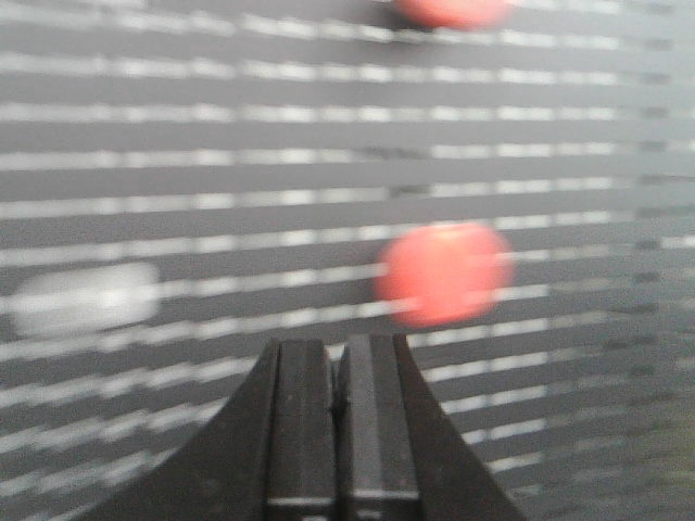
camera range to the surface at (445, 84): 22.2 centimetres
distance from camera to the surface at (415, 407): 8.7 centimetres
camera range to the surface at (162, 134): 18.8 centimetres
the surface at (603, 281) range from camera: 26.3 centimetres
the surface at (651, 168) distance from viewpoint: 26.3 centimetres
